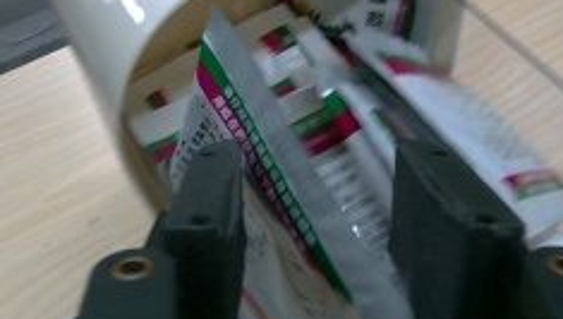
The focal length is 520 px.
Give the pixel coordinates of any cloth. The camera can't see the cloth from here.
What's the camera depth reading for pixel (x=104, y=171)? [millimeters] Its depth is about 374 millimeters.
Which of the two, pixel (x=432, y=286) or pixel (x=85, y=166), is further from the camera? Pixel (x=85, y=166), it's more distant.
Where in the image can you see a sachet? (x=298, y=200)
